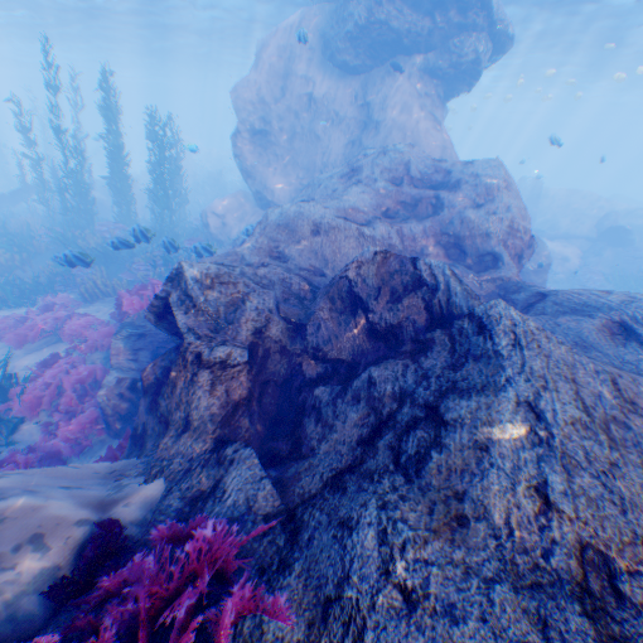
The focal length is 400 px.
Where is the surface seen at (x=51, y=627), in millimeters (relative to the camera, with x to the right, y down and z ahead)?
(-1712, 1950, 2684)

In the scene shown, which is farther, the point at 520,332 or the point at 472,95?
the point at 472,95

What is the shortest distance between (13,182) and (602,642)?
146ft

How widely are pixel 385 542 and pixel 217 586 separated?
1.14 meters

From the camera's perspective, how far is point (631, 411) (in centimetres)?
368

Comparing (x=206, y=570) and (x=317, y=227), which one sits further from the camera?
(x=317, y=227)

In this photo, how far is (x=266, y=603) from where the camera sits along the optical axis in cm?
252

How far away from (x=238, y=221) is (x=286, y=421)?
48.1 feet

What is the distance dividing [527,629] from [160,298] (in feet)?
18.1

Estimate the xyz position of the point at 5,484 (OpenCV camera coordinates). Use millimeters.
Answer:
(-2698, 1405, 3654)

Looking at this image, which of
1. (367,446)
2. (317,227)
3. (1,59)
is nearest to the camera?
(367,446)

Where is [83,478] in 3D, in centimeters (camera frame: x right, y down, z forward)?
(-242, 161, 431)

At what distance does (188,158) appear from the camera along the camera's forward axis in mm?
39010

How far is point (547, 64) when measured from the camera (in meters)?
34.2

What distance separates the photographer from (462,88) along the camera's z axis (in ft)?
55.2

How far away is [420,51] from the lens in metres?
15.5

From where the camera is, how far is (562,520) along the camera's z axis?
2698mm

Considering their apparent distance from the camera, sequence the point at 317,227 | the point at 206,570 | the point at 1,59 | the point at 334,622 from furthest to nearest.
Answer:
the point at 1,59
the point at 317,227
the point at 206,570
the point at 334,622

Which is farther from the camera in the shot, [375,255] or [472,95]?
[472,95]

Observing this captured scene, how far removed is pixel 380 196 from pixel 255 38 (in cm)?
2949

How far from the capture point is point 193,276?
5.46m

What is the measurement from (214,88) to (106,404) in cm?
7299

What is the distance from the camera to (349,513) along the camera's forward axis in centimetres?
283
